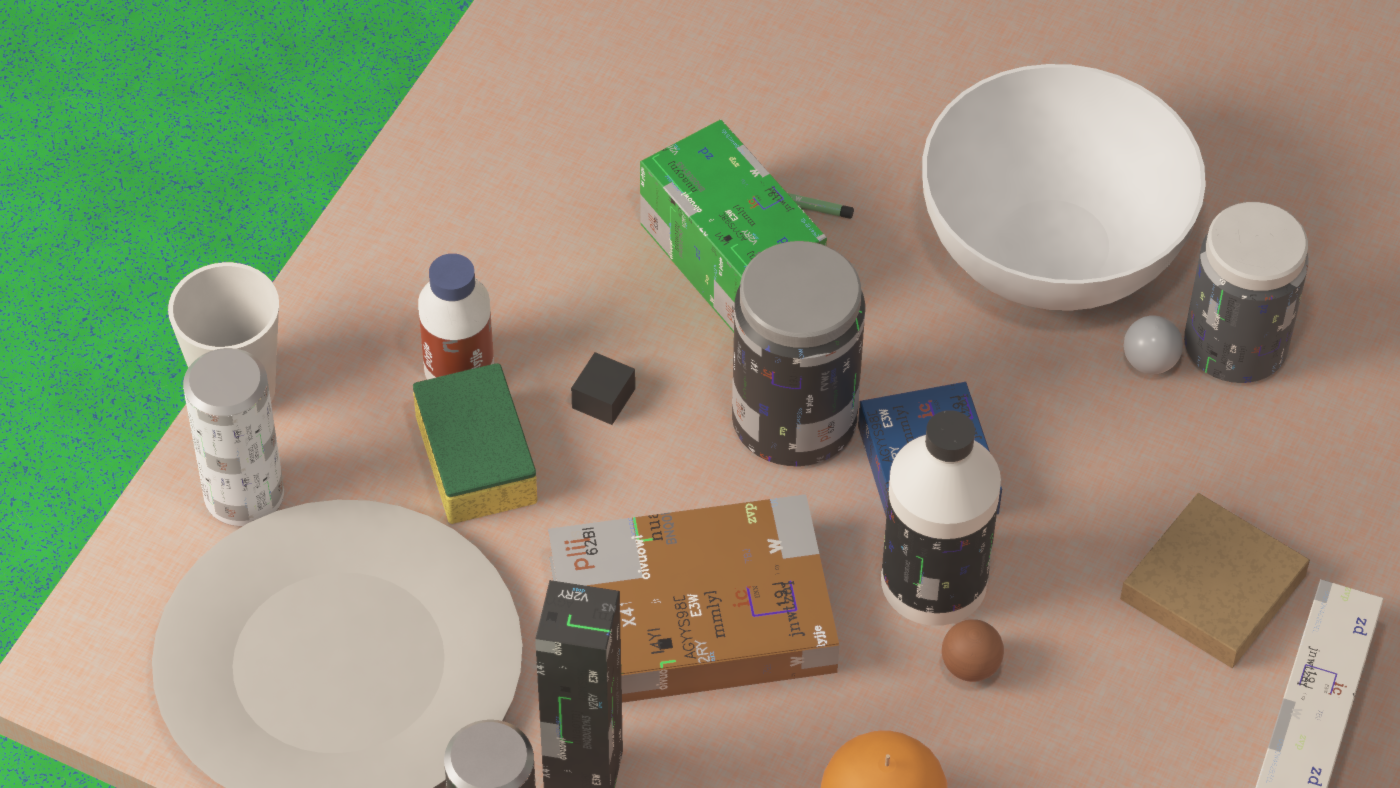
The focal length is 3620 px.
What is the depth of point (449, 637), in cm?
233.2
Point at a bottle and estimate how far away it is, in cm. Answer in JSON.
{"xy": [454, 318], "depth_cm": 238.6}
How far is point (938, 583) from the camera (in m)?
2.31
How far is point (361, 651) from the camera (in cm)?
232.7
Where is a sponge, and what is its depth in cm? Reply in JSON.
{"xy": [475, 443], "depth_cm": 238.1}
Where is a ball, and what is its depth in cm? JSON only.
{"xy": [1153, 344], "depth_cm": 243.5}
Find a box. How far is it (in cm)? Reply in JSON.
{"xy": [580, 686], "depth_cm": 215.1}
